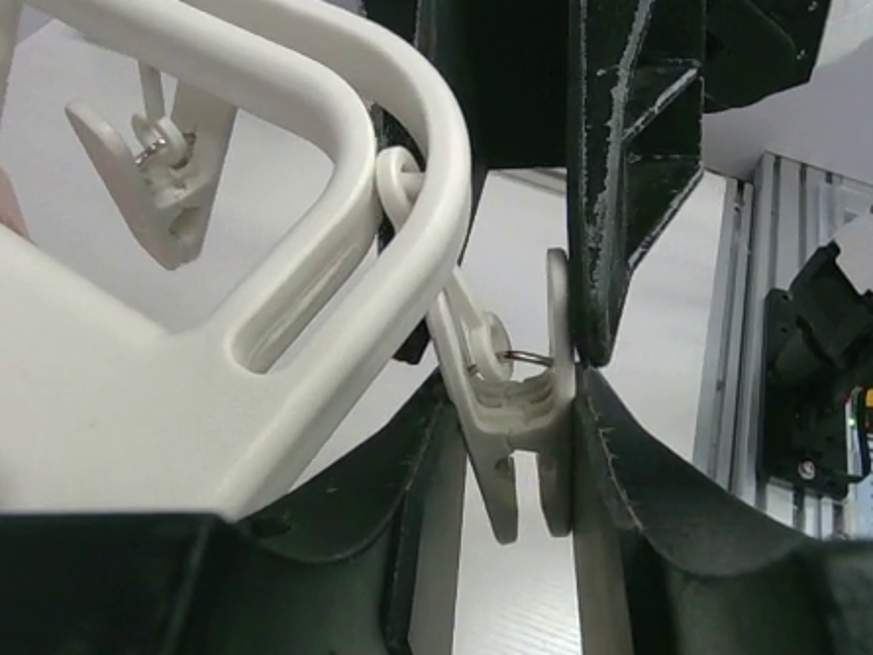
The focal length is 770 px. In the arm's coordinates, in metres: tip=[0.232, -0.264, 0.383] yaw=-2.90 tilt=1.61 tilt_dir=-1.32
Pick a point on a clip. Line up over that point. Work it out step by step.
Clip: pixel (520, 434)
Where the gripper would land: (515, 386)
Error right in the image ~ -0.001 m
Error up in the image ~ -0.021 m
Image right, in the arm's axes = (cos(yaw), sin(yaw)) = (cos(-2.90), sin(-2.90)) = (-0.971, -0.239)
Image up, in the arm's axes = (-sin(yaw), cos(yaw)) = (0.239, -0.971)
Move = error right * image right + error up * image up = -0.001 * (-0.971, -0.239) + (-0.021) * (0.239, -0.971) = (-0.004, 0.021) m
Goal = tip + move = (0.232, -0.264) + (-0.004, 0.021) = (0.228, -0.243) m
Distance to move = sqrt((-0.004)**2 + 0.021**2) = 0.021 m
Lined up already (within 0.02 m)? 0.021 >= 0.02, so no
